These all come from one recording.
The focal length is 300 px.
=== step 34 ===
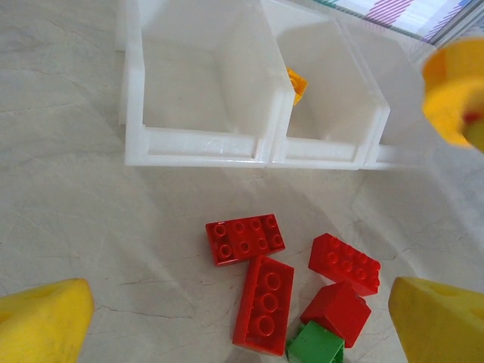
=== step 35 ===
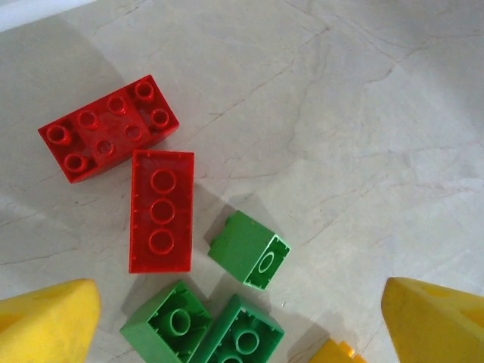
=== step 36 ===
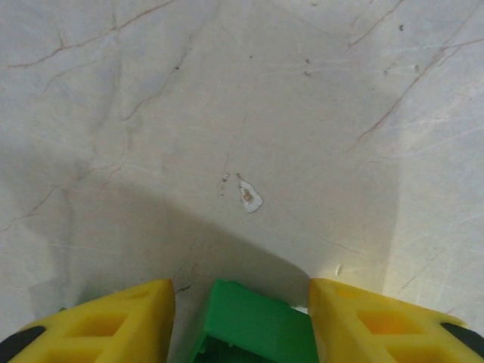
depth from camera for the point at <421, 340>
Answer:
5.7 cm
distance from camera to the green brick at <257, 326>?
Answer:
7.6 cm
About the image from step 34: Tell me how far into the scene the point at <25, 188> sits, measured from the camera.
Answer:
20.3 cm
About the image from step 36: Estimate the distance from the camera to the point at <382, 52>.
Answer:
6.6 cm
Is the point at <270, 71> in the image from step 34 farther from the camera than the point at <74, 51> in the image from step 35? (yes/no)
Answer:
yes
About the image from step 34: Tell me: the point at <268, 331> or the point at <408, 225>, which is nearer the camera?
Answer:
the point at <268, 331>
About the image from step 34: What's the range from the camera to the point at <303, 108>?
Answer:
37.3 cm
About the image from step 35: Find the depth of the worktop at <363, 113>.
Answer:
20.4 cm
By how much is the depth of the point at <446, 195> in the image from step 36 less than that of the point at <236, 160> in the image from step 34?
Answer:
17.3 cm
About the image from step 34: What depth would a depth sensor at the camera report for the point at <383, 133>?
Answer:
42.2 cm
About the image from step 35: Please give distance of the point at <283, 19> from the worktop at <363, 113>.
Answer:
8.3 cm
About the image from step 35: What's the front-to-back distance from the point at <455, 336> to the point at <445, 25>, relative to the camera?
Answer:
15.5 cm
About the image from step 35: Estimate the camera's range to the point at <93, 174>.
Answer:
15.9 cm
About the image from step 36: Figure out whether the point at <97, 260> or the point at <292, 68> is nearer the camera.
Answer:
the point at <292, 68>
